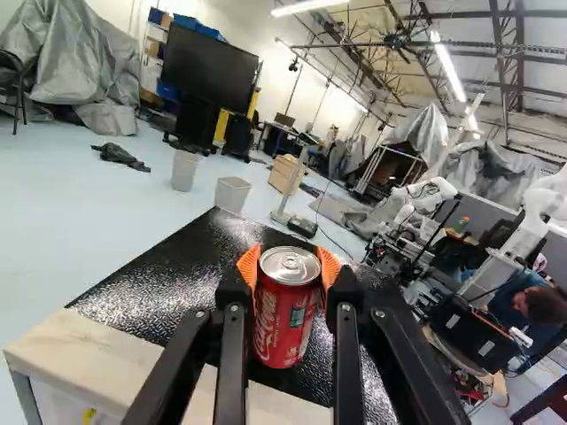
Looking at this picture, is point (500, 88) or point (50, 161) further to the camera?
point (500, 88)

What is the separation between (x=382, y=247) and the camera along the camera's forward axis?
2.122 m

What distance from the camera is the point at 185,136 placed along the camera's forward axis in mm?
3967

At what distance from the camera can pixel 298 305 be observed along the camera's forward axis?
19.4 cm

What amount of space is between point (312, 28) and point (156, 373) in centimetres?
812.4

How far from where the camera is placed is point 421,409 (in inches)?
3.05

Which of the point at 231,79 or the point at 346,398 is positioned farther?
the point at 231,79

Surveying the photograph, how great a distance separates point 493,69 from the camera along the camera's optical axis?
493.9cm

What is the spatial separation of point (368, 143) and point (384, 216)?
691.4 cm

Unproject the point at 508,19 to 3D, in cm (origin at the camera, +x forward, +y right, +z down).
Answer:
(350.3, 388.7, -362.3)

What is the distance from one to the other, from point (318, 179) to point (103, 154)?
5026mm

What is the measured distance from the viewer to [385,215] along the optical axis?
2979 mm

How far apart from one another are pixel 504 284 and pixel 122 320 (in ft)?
5.435

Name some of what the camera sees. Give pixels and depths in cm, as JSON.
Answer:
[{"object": "red soda can", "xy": [285, 310], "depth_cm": 19.5}]

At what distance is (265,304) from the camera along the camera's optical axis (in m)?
0.196

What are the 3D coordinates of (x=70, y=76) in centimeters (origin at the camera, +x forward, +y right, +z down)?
(243.7, -266.6, -175.3)

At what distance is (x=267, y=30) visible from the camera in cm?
546.5

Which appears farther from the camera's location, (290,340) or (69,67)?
(69,67)
